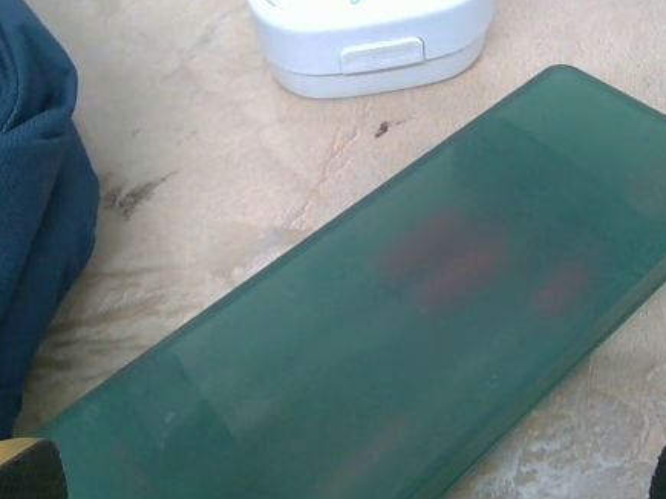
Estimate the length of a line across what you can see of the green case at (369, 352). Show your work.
Actual size ≈ 7.0 cm
Endpoints: (293, 248), (460, 477)
Apparent size = √((460 - 293)² + (477 - 248)²) = 283 px
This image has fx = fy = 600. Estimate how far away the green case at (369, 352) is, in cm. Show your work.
Depth = focal length · actual size / apparent size = 600 · 7.0 / 283 = 14.8 cm
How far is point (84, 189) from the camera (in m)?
0.184
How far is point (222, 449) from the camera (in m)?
0.130
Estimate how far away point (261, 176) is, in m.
0.213
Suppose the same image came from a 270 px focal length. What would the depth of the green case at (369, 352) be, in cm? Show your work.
Depth = focal length · actual size / apparent size = 270 · 7.0 / 283 = 6.7 cm
